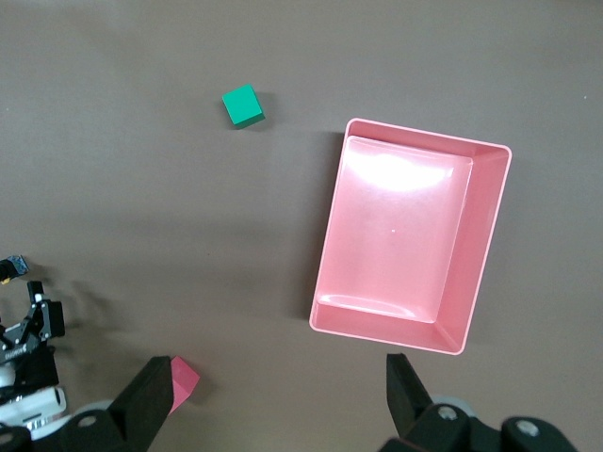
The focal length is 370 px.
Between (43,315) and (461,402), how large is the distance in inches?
28.77

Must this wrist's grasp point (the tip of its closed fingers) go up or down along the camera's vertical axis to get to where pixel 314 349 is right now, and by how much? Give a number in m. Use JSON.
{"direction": "down", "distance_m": 0.166}

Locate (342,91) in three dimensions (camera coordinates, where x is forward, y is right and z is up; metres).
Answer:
(0.606, 0.064, 0.226)

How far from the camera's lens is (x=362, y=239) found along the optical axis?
0.639 metres

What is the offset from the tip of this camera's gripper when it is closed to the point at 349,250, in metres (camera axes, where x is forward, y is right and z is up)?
(0.479, 0.090, 0.020)

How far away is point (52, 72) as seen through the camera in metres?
0.615

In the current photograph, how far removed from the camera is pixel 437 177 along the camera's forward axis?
61.8cm

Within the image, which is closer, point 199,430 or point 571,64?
point 571,64

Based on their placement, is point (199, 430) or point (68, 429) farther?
point (199, 430)

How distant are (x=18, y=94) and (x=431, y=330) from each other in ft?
2.688

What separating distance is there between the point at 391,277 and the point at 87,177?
1.857 feet

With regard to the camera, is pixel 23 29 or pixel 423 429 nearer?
pixel 423 429

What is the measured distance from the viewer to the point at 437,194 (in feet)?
2.042

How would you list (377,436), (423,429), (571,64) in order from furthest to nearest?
(377,436) → (571,64) → (423,429)

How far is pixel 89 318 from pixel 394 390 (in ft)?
2.298

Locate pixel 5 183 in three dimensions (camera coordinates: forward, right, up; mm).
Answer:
(643, -532, 79)

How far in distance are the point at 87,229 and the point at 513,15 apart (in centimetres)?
80.8

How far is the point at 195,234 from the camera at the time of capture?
25.46 inches

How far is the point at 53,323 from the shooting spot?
0.560 metres

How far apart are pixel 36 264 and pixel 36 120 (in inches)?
10.15

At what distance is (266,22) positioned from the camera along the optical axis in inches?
23.39

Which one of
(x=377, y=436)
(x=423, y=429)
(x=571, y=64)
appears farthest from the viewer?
(x=377, y=436)

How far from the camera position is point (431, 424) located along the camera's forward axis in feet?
0.326

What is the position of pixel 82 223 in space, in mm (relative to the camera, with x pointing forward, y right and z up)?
(650, -397, 7)

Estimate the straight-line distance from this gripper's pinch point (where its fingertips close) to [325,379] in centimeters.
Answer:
56.2

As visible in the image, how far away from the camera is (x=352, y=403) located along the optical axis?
682 millimetres

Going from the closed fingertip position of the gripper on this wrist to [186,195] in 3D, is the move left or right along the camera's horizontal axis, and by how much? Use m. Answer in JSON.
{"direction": "left", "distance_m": 0.195}
